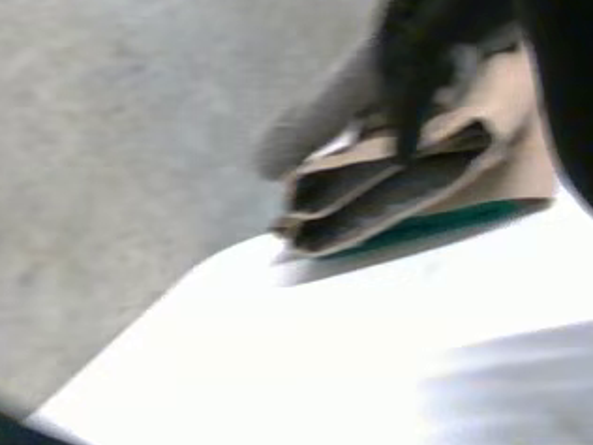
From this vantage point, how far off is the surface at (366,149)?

Close to 20.8 inches.

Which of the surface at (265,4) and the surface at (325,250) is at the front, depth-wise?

That's the surface at (325,250).

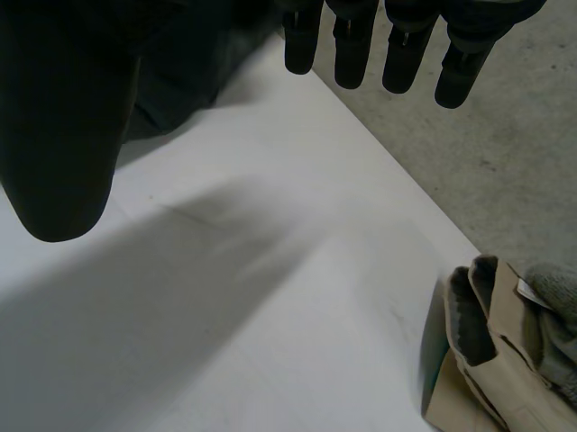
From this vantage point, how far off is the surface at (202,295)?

Close to 8.3 inches.

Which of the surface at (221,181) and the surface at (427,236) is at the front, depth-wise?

That's the surface at (221,181).

